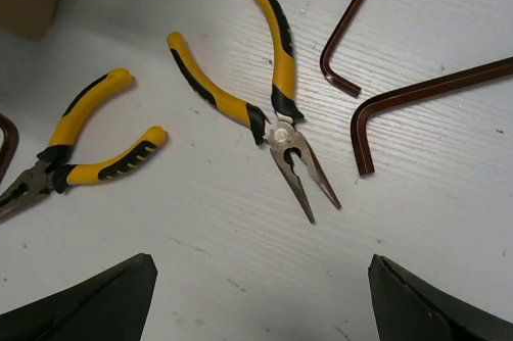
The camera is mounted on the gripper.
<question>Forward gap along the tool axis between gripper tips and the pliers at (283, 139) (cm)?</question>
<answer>12.2</answer>
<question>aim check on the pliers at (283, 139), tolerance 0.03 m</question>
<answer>No.</answer>
